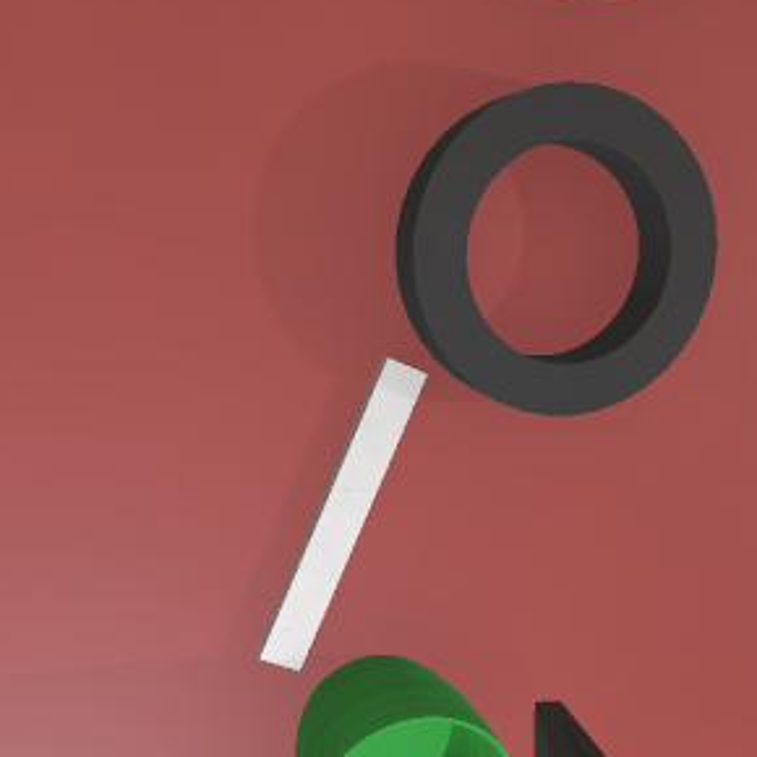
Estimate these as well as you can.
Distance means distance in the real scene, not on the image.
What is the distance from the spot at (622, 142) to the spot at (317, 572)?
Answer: 183 mm
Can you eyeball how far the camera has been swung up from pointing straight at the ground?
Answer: 16°
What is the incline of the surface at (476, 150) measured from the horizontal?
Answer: 0°
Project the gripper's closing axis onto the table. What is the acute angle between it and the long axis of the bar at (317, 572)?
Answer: 66°
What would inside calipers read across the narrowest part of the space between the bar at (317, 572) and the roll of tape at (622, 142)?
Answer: 6 mm
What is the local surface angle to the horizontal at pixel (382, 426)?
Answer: 0°
